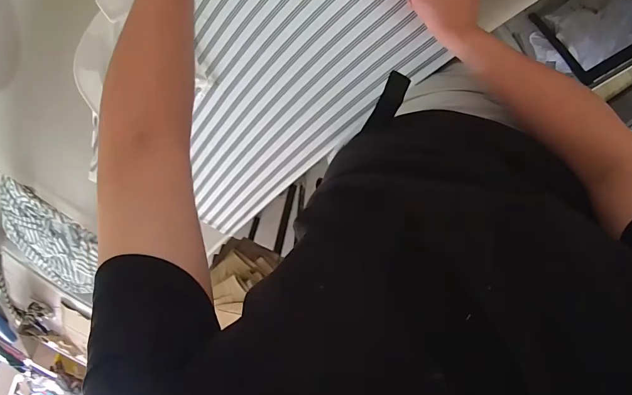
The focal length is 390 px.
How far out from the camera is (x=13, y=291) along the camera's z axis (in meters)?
1.496

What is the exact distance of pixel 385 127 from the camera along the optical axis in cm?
39.6

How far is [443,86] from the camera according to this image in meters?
0.494

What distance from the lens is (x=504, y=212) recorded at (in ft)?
1.257

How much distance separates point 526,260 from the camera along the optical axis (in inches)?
15.43

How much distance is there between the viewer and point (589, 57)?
866 millimetres
